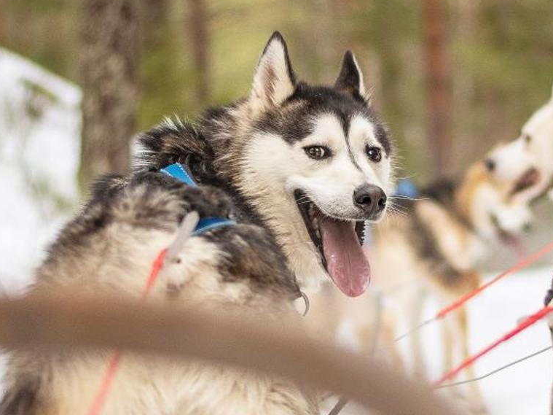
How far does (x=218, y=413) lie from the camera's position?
7.38ft

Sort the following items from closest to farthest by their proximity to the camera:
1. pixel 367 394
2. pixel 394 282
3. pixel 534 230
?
1. pixel 367 394
2. pixel 394 282
3. pixel 534 230

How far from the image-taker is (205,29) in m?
19.6

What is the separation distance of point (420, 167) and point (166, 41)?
11.1 meters

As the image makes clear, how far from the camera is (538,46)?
56.4ft

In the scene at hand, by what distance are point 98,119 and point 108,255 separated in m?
6.10

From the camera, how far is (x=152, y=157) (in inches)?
125

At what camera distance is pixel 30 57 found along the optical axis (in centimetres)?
1885

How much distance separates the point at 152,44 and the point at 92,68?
119 inches

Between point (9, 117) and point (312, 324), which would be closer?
point (312, 324)

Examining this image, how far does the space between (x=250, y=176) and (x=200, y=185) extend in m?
0.60

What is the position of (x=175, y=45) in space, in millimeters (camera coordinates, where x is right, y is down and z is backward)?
(-1067, -1704, -10082)

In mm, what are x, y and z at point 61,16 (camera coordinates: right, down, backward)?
(-5292, -4667, -23670)

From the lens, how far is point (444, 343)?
694 cm

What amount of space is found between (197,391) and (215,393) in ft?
0.15

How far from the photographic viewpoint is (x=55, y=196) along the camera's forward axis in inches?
396

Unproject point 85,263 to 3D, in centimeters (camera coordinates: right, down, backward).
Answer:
(-48, 14, -232)

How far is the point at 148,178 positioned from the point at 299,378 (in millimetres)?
1984

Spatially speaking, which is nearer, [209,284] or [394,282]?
[209,284]

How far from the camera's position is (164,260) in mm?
2198

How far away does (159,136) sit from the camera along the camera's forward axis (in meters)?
3.32

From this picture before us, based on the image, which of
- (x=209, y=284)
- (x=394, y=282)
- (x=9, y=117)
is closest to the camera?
(x=209, y=284)
